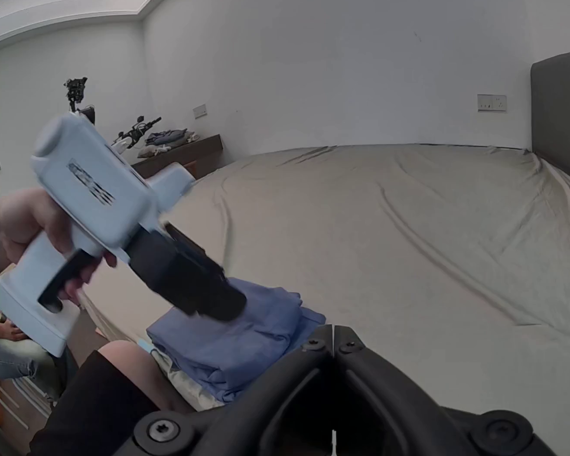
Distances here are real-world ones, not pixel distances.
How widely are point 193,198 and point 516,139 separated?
1741 millimetres

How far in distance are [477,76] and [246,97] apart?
1.535 meters

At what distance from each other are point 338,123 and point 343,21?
65.7 cm

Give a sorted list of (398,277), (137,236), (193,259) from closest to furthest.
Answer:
(137,236) < (193,259) < (398,277)

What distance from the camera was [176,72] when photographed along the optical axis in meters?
1.894

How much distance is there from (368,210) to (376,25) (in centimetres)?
118.9

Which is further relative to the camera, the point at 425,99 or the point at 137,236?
the point at 425,99

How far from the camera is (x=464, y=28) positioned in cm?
75.2

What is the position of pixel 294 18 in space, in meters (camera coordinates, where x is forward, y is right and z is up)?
(1.201, -0.016, 1.329)

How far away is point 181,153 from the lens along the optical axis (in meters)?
1.713

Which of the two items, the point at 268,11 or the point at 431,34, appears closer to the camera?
the point at 431,34

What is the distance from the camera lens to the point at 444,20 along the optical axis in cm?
78.9

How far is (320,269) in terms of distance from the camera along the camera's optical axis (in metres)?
0.444

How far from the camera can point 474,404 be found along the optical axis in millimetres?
155

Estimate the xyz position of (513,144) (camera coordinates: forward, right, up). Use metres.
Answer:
(0.887, 1.229, 0.475)

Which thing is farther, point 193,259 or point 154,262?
point 193,259

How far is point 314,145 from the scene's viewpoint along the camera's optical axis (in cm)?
158.2

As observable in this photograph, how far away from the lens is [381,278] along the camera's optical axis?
0.375 meters

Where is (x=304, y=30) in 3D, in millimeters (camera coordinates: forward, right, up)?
(1218, 58, 1231)

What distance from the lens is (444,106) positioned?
1038mm

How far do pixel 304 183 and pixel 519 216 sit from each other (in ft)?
2.403

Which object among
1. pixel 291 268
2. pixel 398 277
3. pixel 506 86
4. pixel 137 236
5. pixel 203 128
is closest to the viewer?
pixel 137 236

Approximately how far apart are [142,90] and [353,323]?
9.530ft
